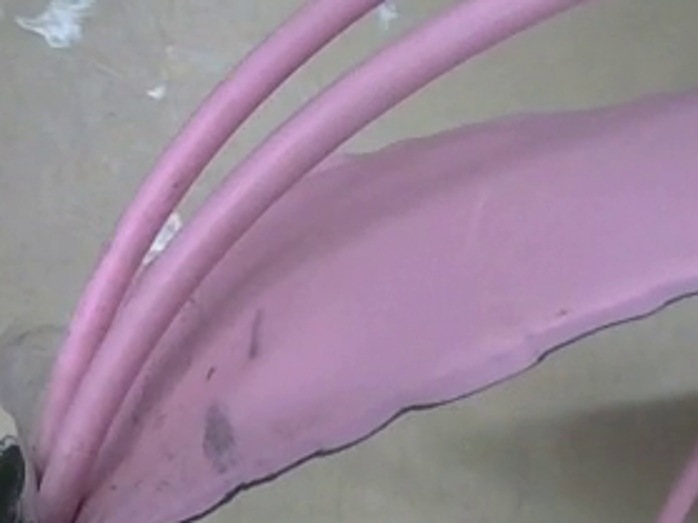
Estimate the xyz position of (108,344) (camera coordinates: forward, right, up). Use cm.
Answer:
(10.6, -2.4, -0.8)

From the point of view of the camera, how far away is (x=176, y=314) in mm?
106

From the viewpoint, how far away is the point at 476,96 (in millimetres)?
280

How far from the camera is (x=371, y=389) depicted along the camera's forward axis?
0.094 meters

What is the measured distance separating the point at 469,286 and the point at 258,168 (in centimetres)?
2.2

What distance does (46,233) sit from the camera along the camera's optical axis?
0.988 feet

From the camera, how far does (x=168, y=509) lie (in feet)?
0.314

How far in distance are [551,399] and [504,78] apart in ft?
0.271

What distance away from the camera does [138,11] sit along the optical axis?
0.287 meters

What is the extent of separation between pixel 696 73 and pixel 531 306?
196mm

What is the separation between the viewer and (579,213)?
0.100 meters

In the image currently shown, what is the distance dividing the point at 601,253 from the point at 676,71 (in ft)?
0.624

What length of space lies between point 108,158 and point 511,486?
140 mm

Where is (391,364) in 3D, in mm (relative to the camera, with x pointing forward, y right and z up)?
(95, 3, -9)

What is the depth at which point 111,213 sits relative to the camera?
29.7cm

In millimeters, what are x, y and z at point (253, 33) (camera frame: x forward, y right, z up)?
(284, -26, 60)

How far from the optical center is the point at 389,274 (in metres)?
0.101
